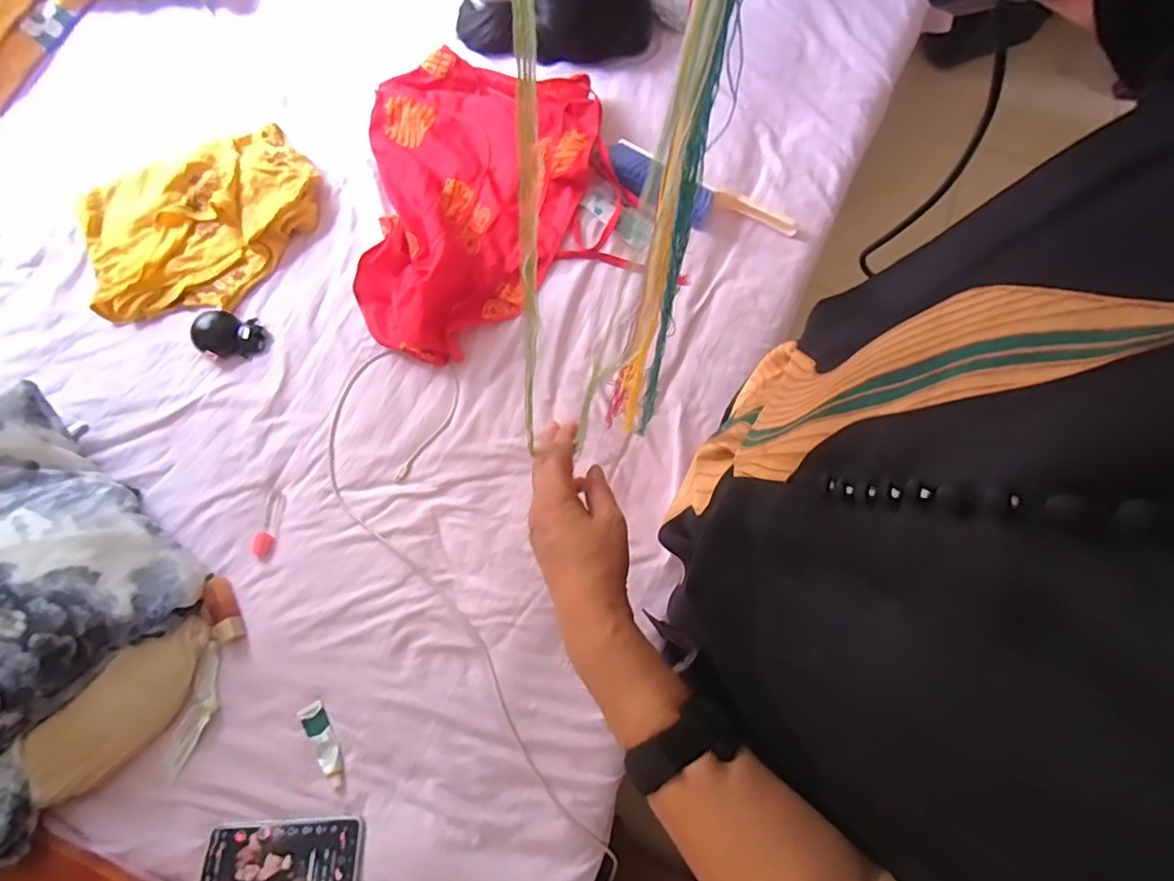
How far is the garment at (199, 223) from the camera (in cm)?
85.3
